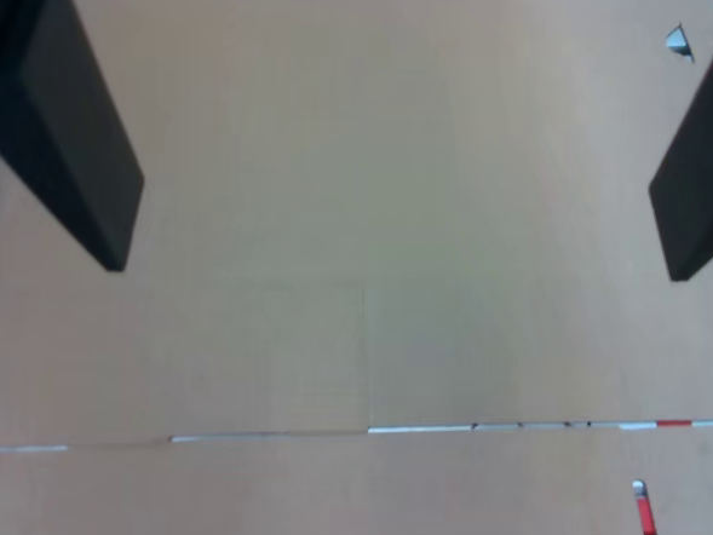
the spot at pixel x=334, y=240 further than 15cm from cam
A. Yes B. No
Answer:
A
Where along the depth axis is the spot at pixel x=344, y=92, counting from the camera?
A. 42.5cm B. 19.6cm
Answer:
A
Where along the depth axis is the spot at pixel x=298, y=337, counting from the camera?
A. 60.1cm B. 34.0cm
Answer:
B
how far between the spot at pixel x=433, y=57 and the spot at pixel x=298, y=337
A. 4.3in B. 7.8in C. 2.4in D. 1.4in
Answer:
B
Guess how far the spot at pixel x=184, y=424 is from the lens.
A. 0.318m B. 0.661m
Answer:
A
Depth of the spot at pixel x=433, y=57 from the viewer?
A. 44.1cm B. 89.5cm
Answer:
A
